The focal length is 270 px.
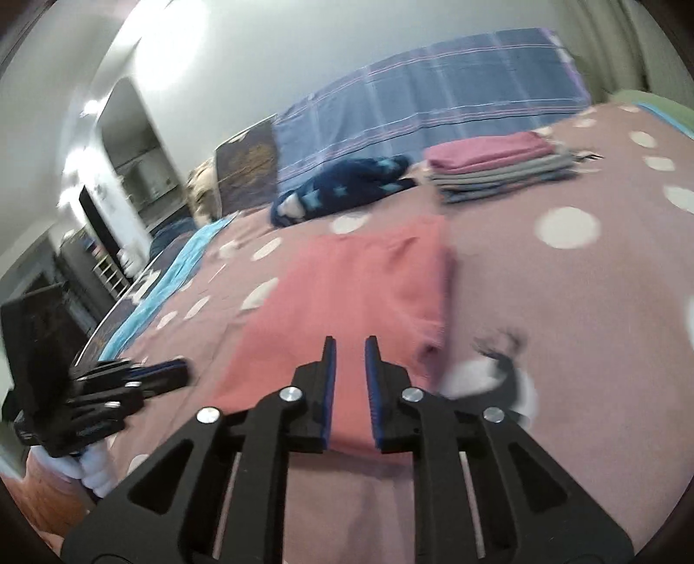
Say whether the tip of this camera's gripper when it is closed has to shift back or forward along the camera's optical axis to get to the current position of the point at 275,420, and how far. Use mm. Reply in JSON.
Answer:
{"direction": "back", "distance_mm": 63}

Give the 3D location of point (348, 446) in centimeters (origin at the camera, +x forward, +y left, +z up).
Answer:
(13.6, -0.1, -10.2)

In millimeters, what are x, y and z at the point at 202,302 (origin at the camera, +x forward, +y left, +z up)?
(473, 287, -53)

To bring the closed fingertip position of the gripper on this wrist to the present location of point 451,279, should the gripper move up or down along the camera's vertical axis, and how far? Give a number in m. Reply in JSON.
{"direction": "up", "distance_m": 0.033}

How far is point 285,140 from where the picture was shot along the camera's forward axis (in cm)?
119.3

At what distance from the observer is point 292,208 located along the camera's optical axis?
1.976ft

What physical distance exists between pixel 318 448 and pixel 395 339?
4.69 inches

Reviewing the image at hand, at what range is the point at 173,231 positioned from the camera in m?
1.24

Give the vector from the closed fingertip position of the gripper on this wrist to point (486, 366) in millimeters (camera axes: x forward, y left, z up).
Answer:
(22, -90, -23)

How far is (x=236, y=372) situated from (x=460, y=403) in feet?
0.58

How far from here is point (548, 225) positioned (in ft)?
0.69

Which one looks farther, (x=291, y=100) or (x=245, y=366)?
(x=291, y=100)

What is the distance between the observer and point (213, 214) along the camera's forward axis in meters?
1.45

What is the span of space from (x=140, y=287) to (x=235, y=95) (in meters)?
1.23

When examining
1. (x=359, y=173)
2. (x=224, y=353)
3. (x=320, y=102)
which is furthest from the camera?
(x=320, y=102)

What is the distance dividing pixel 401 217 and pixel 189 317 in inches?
16.73

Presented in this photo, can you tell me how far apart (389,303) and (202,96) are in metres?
1.92

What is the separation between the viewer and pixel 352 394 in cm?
15.9

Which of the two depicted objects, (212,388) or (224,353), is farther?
(224,353)

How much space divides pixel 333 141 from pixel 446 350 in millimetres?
1101

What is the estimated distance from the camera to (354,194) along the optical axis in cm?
47.0

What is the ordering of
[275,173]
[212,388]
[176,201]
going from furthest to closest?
1. [176,201]
2. [275,173]
3. [212,388]

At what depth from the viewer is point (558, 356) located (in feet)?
0.41

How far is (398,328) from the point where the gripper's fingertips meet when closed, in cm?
6.3

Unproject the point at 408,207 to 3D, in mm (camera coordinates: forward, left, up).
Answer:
(397, -94, 105)

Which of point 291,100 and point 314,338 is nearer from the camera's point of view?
point 314,338

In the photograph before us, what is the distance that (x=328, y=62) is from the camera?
1027 millimetres
